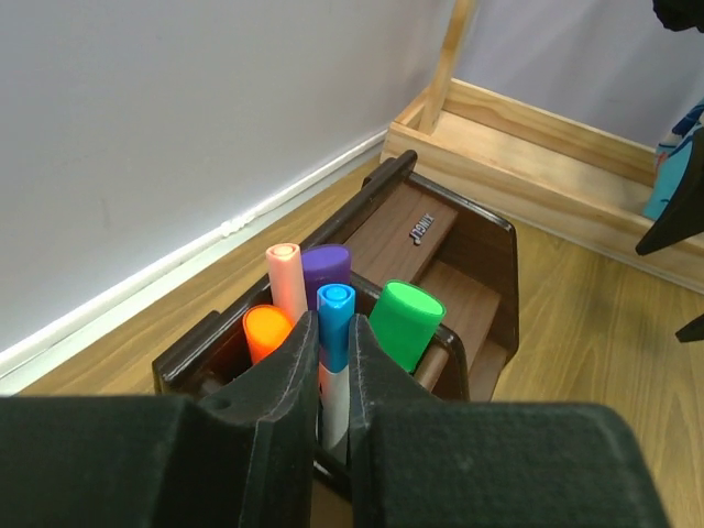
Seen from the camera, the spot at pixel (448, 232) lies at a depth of 0.247 m.
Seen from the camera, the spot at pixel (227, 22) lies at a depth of 0.304 m.
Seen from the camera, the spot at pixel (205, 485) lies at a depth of 0.045 m.
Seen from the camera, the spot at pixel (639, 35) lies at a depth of 0.633 m.
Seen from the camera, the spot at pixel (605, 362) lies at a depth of 0.371 m.
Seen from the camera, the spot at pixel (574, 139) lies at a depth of 0.630 m.
